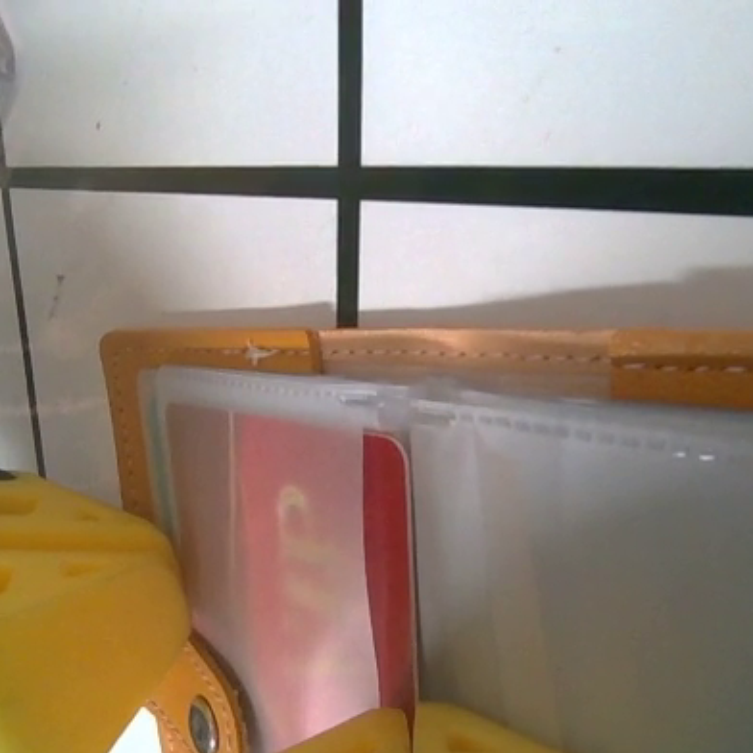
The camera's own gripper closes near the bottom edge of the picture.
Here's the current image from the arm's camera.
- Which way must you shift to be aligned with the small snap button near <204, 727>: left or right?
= left
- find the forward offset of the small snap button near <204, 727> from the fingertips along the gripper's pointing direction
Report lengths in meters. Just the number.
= 0.03
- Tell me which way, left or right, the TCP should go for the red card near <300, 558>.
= left
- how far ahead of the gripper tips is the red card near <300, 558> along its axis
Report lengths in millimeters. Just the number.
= 19
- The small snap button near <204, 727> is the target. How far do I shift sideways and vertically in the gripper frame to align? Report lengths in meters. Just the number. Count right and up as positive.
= -0.04, -0.03
